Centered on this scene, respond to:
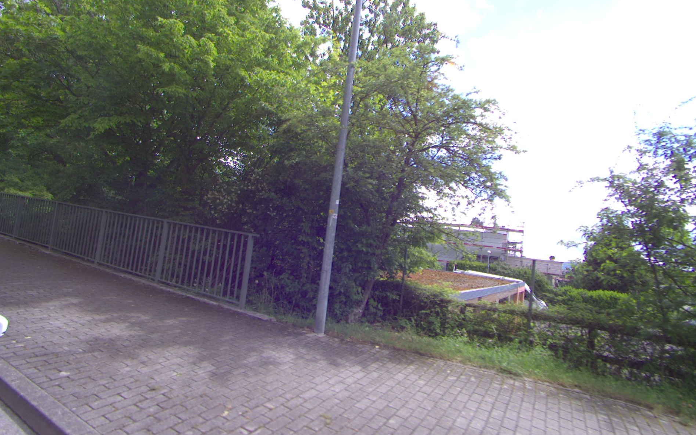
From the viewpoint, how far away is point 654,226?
510 cm

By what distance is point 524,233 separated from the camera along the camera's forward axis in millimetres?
38398

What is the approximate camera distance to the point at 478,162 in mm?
5085

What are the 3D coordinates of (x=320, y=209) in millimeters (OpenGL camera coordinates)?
(-581, 155, -7542)

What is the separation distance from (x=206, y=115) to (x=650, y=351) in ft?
27.0

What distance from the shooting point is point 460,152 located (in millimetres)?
5229

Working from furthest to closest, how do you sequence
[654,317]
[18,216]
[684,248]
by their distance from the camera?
[18,216] → [684,248] → [654,317]

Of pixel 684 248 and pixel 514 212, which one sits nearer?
pixel 514 212

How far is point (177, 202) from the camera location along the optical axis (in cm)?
811

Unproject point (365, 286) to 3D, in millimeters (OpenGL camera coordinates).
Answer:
(305, -1147, -6218)

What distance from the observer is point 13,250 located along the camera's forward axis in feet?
26.9

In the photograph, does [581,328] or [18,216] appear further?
[18,216]

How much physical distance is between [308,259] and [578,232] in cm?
447

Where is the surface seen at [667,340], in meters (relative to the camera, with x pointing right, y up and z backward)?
(4.36, -1.61, -4.90)

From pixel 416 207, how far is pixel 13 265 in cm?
748

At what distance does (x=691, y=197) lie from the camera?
5322 mm

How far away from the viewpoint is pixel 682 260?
17.0 ft

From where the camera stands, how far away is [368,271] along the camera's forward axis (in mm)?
6607

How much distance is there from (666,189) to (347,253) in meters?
4.50

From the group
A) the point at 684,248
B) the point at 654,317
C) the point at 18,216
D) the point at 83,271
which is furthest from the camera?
the point at 18,216

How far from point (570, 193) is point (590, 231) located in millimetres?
678

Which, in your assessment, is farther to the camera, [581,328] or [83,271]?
[83,271]

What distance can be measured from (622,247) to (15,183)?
1903 centimetres
